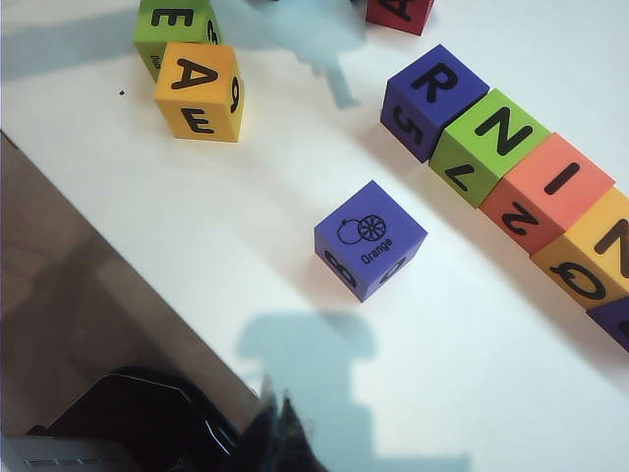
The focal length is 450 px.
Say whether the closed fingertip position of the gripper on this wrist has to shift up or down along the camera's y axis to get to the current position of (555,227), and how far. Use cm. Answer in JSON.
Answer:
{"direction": "up", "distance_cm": 4.2}

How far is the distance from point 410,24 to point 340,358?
11.17 inches

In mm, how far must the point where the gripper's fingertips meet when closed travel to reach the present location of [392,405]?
218

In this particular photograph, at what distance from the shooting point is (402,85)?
31.5 cm

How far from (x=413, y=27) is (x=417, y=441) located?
0.33 m

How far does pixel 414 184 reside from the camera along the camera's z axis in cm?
34.5

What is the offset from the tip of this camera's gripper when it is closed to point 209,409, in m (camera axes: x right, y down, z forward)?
(-0.227, 0.336, 0.863)

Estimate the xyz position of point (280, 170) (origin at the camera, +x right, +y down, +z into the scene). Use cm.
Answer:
(-3.1, -5.0, 35.1)

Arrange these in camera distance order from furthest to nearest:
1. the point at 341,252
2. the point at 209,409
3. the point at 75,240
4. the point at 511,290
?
the point at 75,240 → the point at 209,409 → the point at 511,290 → the point at 341,252

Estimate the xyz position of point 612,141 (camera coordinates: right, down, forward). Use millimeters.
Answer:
(231, -74, 354)

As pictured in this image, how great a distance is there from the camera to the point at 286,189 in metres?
0.35

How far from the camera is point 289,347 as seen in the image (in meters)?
0.31

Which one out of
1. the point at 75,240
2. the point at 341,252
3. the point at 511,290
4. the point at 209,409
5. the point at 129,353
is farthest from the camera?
the point at 75,240

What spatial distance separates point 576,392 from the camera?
0.29 meters

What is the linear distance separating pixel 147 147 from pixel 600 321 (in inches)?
13.98

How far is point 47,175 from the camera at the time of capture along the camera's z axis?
353mm

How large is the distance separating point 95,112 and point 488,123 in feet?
1.01

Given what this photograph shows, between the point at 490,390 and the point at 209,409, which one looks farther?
the point at 209,409

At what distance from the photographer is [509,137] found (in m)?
0.30

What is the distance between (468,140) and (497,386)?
0.16 meters

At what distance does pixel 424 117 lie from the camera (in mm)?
309

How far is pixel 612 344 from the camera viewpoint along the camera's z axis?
0.30 meters

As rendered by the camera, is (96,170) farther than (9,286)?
No

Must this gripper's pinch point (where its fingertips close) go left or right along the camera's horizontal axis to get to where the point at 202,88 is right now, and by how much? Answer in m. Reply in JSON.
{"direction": "left", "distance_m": 0.074}

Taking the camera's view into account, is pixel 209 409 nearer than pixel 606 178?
No

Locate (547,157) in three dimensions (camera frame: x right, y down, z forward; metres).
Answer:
(0.148, -0.050, 0.292)

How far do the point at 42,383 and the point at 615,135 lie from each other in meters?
1.17
